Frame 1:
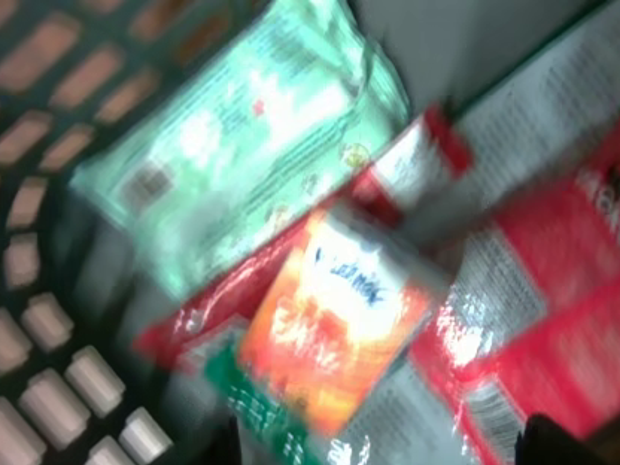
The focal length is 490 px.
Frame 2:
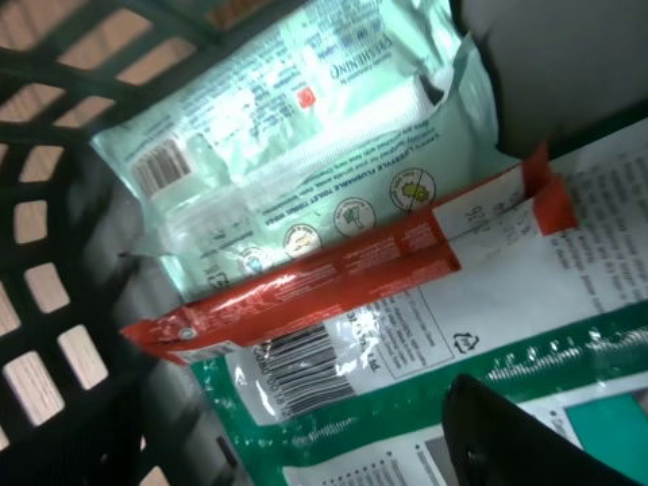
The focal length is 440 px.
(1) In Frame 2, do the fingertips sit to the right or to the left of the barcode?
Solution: Right
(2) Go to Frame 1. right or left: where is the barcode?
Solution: Right
